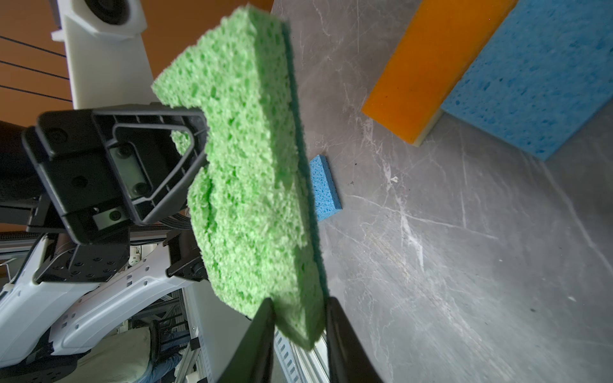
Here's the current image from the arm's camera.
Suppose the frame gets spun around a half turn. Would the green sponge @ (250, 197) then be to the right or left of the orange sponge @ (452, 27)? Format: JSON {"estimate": "right"}
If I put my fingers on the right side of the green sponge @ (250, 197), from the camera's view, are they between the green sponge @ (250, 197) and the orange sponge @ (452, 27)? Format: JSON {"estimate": "yes"}
